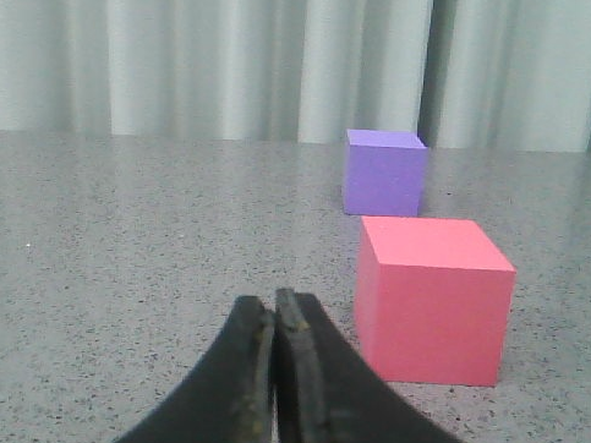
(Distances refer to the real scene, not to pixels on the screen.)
Operator: Estimate the distance that separates pixel column 115, row 376 and pixel column 126, row 268.
Robot: About 11.6 centimetres.
Operator: Estimate the distance that separates pixel column 565, row 345 and pixel column 74, row 227.
Robot: About 33.7 centimetres.
Operator: Estimate the distance that separates pixel column 40, row 262 and pixel column 170, row 32.
Robot: About 41.2 centimetres.
Operator: How far away from the viewer does pixel column 115, row 376 sit?
Robot: About 28.1 centimetres.
Operator: Which is further off, pixel column 74, row 227 or pixel column 170, row 32?
Robot: Pixel column 170, row 32.
